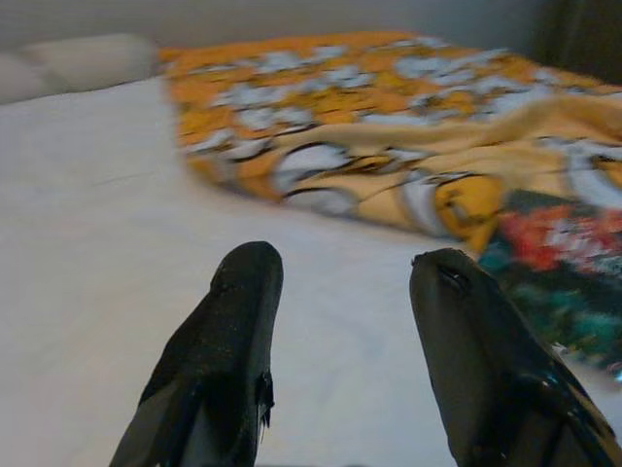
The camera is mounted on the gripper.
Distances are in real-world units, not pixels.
The straight-line distance between the spot at (511, 181) and the spot at (60, 342) is 19.7 inches.
The straight-line distance between the spot at (92, 301) and the spot at (90, 380) is 3.9 inches.
The straight-line distance between the spot at (535, 208) and the spot at (595, 295) is 4.5 inches.
Looking at the spot at (595, 295) and the spot at (535, 208), what sits nearer the lens is the spot at (595, 295).
In this image, the depth of the spot at (511, 181) is roughly 18.2 inches.
From the lens, the spot at (465, 313) is about 2.9 inches away.
